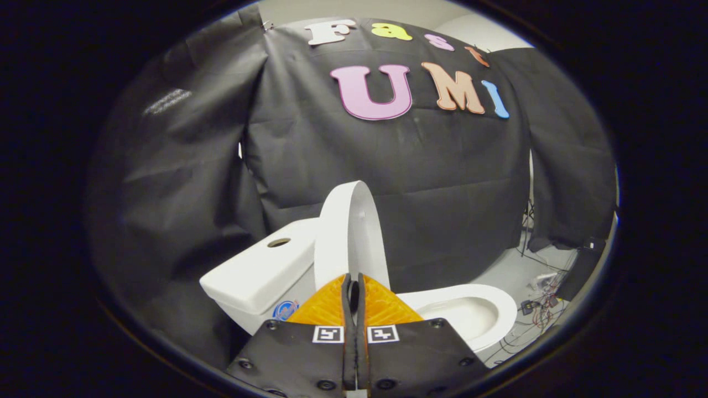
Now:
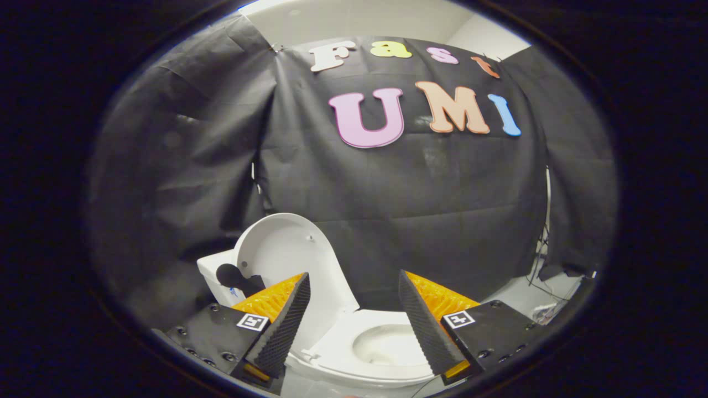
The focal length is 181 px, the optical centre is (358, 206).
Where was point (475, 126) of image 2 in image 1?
[473, 106]
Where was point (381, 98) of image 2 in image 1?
[388, 73]
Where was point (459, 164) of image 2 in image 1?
[461, 140]
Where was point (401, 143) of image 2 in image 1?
[408, 118]
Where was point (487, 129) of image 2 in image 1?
[482, 110]
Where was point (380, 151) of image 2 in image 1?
[388, 125]
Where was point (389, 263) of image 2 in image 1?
[404, 239]
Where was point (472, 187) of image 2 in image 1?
[473, 162]
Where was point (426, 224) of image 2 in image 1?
[436, 198]
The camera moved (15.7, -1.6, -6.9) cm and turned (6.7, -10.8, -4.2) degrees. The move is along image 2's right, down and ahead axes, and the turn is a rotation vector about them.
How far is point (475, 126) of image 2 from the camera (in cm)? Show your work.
In image 1: (473, 106)
Lens distortion: too large to triangulate
Depth by eye ≈ 59.1 cm
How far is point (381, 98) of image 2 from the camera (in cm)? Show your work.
In image 1: (388, 73)
Lens distortion: too large to triangulate
Depth by eye ≈ 61.3 cm
